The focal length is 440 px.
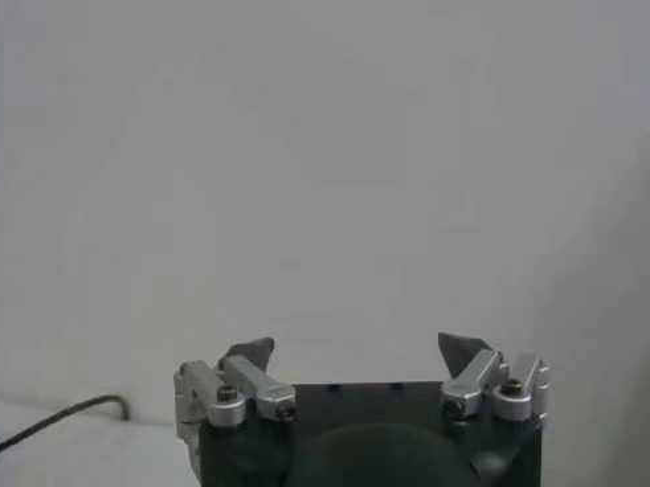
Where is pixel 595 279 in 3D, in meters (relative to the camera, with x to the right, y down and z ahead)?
(0.281, 0.038, 0.437)

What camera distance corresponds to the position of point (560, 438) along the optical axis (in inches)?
18.32

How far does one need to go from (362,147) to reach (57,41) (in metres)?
0.330

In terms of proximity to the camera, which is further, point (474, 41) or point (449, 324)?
point (449, 324)

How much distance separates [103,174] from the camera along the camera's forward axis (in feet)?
1.566

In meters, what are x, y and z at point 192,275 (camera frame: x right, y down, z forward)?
(-0.144, 0.036, 0.484)

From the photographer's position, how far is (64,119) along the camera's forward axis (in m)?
0.473

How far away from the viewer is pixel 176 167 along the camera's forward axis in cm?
46.7

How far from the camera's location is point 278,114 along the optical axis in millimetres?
446

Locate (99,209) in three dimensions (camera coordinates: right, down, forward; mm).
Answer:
(-244, -36, 484)

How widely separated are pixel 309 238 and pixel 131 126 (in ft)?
0.718

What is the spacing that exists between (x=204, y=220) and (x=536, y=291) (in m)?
0.360

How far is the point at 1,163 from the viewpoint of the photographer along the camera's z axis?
0.491 metres

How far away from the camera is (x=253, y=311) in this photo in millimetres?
483

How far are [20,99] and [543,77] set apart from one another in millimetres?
537

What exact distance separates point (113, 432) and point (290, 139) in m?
0.382

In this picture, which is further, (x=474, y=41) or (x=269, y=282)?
(x=269, y=282)

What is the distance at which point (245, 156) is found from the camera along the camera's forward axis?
1.498 feet

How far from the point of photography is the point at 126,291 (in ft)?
1.625

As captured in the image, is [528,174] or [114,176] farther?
[114,176]

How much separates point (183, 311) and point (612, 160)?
1.562 ft
